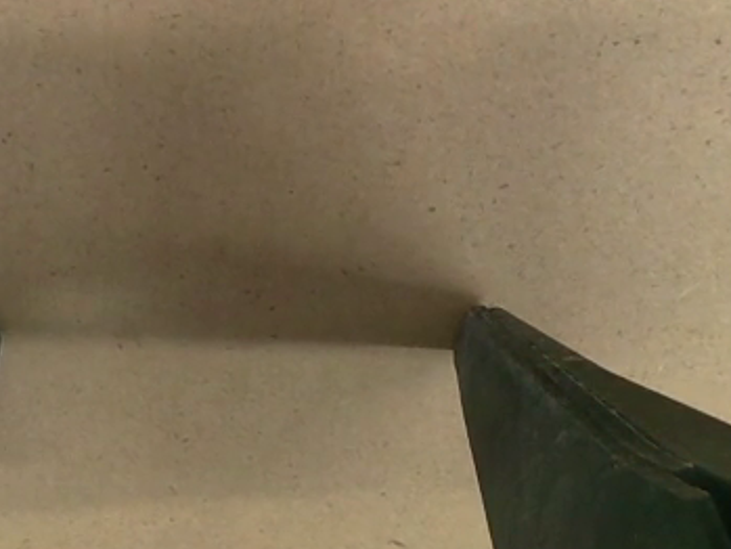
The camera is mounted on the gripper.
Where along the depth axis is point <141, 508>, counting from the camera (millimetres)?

176 millimetres

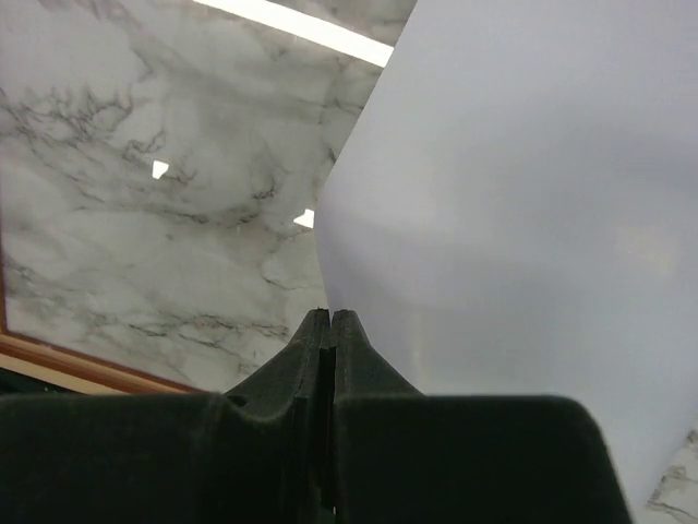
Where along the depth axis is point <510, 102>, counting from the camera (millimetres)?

230 millimetres

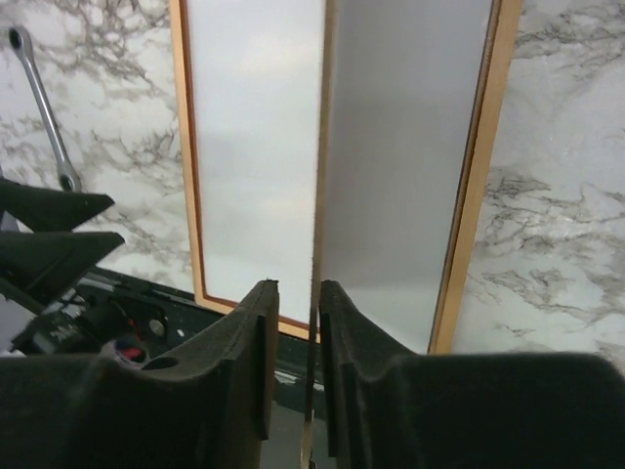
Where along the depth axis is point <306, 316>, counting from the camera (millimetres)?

483 millimetres

